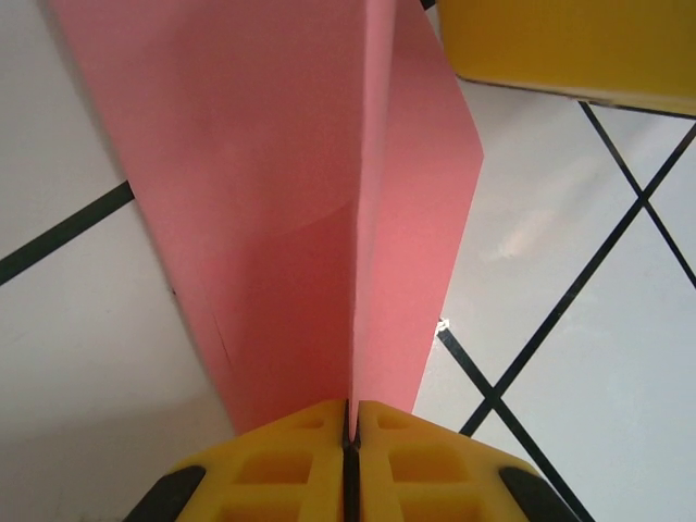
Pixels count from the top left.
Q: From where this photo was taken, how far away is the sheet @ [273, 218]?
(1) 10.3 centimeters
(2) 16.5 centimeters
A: 1
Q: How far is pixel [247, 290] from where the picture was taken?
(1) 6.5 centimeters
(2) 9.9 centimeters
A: 2
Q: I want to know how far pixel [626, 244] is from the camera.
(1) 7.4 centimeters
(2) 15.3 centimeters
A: 2
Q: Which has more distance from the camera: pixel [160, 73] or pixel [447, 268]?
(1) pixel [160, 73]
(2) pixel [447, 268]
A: 2
